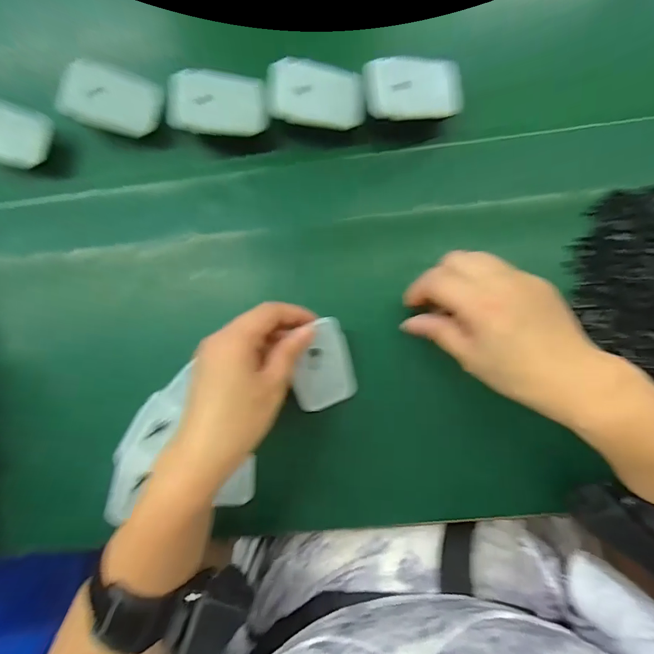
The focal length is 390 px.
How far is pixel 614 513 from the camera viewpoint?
24.1 cm

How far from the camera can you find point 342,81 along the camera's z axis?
291 millimetres

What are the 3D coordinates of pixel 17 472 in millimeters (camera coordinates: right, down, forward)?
(-261, 123, 325)

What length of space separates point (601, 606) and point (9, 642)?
44.6 cm

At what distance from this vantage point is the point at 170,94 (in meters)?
0.284

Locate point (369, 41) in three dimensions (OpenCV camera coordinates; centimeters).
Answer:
(19.6, -133.0, 179.6)

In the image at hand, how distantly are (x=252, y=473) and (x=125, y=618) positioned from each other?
0.115 m

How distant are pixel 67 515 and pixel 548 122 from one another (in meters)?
2.083

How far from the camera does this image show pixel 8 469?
32.1cm

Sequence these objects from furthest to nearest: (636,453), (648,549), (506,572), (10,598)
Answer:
(10,598) > (506,572) > (648,549) > (636,453)

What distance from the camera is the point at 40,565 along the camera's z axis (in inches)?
13.12

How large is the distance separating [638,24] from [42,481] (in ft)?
6.859

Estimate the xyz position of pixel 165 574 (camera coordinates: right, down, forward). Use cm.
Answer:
(-9.3, 14.2, 22.2)

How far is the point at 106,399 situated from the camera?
39.9cm

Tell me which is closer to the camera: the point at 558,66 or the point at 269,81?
the point at 269,81

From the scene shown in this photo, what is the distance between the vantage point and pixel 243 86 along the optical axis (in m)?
0.296

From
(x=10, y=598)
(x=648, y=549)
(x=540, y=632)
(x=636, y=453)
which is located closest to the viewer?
(x=540, y=632)

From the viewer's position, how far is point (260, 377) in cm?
23.7

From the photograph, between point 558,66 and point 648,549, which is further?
point 558,66

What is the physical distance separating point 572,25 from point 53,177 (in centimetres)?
193.1

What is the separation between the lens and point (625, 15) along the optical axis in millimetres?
1377

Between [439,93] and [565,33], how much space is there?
1756mm
